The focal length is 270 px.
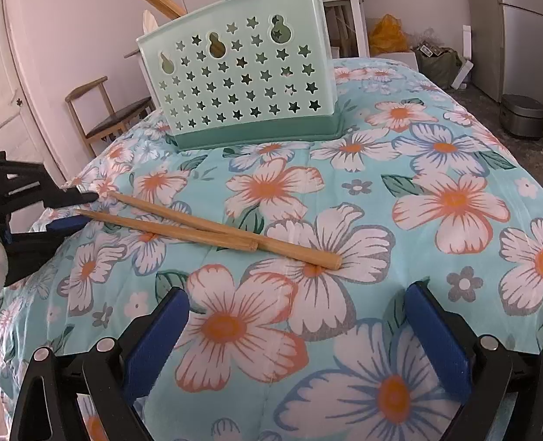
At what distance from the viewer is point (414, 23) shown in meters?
1.419

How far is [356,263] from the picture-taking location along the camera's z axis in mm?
118

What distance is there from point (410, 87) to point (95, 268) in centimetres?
37.0

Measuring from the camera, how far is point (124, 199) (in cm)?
21.3

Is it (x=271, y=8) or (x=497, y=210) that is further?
(x=271, y=8)

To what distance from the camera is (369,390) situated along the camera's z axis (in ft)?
0.243

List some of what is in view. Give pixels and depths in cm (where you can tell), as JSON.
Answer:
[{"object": "rice cooker", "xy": [521, 116]}, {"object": "fridge", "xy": [524, 5]}, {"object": "wooden chair", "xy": [121, 118], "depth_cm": 123.7}, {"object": "mint-green utensil holder", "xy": [246, 79], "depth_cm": 21.0}, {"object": "floral tablecloth", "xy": [450, 197], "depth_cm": 13.0}]

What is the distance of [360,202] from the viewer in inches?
5.81

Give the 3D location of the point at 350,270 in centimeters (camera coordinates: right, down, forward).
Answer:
(3.5, 2.3, 11.6)

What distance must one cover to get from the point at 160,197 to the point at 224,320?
5.08 inches

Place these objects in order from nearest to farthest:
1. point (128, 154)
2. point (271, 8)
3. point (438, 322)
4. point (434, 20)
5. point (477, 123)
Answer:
point (438, 322) < point (271, 8) < point (477, 123) < point (128, 154) < point (434, 20)

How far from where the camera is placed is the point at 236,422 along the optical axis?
0.248 feet

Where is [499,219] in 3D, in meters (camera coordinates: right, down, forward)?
(0.123, 0.000, 0.107)

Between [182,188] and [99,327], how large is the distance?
0.123m

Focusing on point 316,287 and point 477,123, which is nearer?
point 316,287

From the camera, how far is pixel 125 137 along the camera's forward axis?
36.7 cm

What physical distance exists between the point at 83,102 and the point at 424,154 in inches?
74.32

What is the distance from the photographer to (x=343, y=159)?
18.5cm
